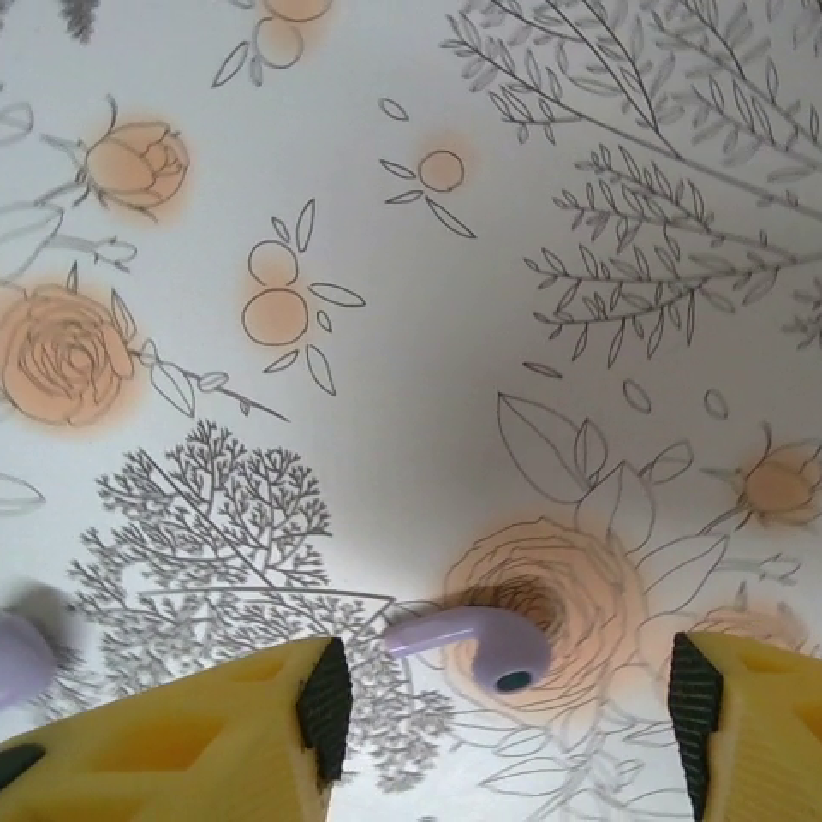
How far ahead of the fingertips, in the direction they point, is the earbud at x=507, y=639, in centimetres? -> 3
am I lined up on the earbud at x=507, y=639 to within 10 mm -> no
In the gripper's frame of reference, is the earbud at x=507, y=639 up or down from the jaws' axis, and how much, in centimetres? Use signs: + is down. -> 2
